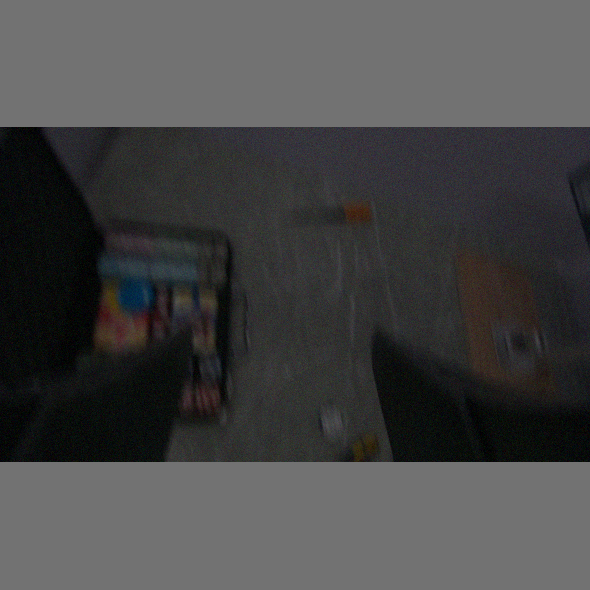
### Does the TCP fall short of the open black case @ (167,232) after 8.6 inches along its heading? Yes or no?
yes

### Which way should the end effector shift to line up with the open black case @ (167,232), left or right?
left

